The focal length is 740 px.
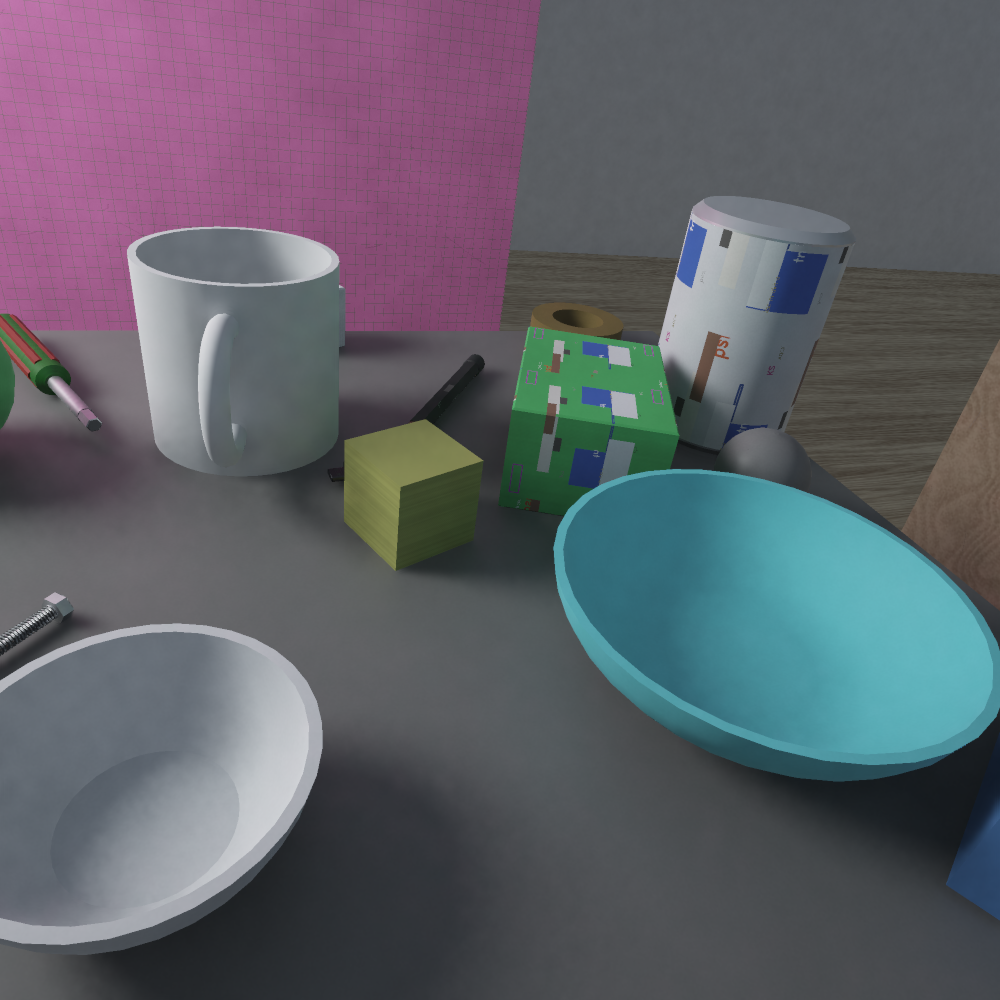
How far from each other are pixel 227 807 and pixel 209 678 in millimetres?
33

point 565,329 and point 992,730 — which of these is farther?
point 565,329

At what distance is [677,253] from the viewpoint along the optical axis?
3764 mm

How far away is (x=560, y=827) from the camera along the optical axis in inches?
7.48

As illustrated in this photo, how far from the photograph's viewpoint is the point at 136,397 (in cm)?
35.0

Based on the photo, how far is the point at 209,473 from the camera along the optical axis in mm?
304

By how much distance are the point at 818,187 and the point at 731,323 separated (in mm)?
4042

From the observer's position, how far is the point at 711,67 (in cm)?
330.4

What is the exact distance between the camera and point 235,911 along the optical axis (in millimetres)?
163

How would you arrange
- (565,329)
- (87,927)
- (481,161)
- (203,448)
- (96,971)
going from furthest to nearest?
(481,161), (565,329), (203,448), (96,971), (87,927)

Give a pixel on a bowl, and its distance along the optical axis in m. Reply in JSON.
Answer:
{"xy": [145, 782], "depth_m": 0.182}

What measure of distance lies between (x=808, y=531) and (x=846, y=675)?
5.7 cm

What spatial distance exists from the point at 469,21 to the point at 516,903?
0.725m

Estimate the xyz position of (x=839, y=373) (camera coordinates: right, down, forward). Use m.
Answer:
(1.215, -0.453, 2.663)

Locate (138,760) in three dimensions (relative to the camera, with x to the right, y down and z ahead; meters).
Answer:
(-0.091, 0.065, 0.187)

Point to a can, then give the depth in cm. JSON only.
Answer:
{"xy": [747, 314], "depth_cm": 33.1}

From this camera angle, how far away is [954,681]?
0.720 ft

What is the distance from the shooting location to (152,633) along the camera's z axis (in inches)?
7.43

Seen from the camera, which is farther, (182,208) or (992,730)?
(182,208)
